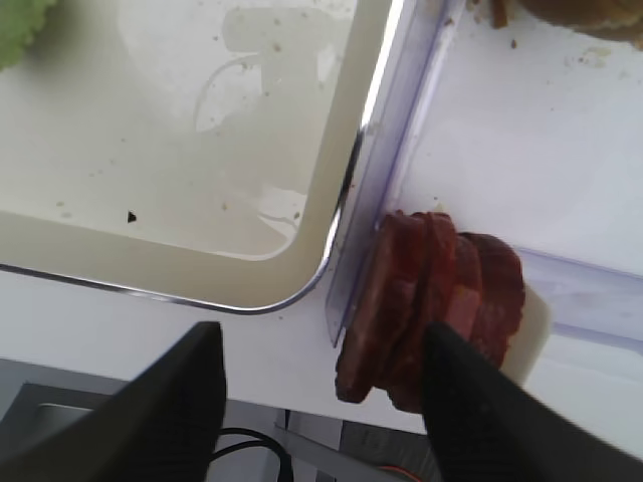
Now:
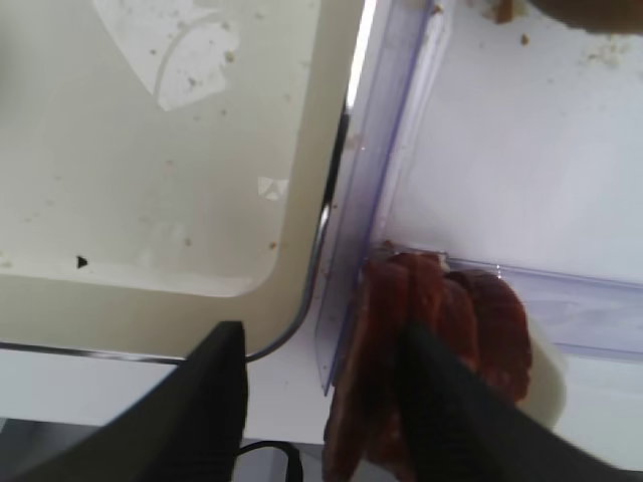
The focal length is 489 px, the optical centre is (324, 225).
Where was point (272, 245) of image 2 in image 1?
[297, 215]
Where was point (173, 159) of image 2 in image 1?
[220, 132]
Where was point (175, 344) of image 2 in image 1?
[207, 293]
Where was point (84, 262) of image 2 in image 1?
[134, 218]
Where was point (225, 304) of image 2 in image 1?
[250, 266]
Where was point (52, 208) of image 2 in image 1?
[113, 167]
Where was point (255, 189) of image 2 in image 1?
[286, 163]
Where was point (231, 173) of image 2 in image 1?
[267, 148]
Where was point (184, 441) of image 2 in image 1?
on the gripper
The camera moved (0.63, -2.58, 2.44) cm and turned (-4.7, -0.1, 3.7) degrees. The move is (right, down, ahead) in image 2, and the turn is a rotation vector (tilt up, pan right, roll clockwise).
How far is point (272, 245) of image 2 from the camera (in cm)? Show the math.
Same point in image 1: (297, 215)
Lens distortion: small
Corrected for the turn = (297, 215) rotated by (4.7, 0.1, -3.7) degrees = (296, 176)
Parallax in y = 176 - 245 = -69 px
Pixels from centre = 176 - 225 = -49 px
Depth = (focal length * move down - pixels from centre * move ahead) / parallax = (489 * (-2.58) - (-49) * 2.44) / (-69) = (-1261.62 - (-119.56)) / (-69) = -1142.06 / (-69) = 16.6 cm
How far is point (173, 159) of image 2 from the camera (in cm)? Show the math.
Same point in image 1: (220, 132)
Lens distortion: small
Corrected for the turn = (220, 132) rotated by (4.7, 0.1, -3.7) degrees = (212, 97)
Parallax in y = 97 - 159 = -62 px
Pixels from centre = 97 - 225 = -128 px
Depth = (focal length * move down - pixels from centre * move ahead) / parallax = (489 * (-2.58) - (-128) * 2.44) / (-62) = (-1261.62 - (-312.32)) / (-62) = -949.3 / (-62) = 15.3 cm
